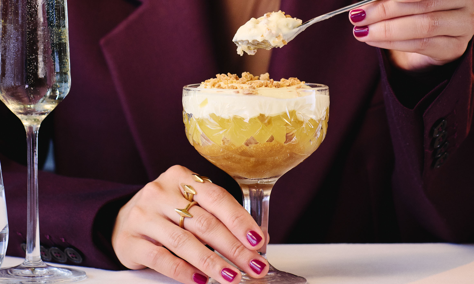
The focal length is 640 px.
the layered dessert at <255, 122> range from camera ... 41 cm
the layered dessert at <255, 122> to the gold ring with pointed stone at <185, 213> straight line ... 8 cm
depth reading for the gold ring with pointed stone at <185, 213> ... 44 cm
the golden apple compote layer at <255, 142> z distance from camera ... 41 cm
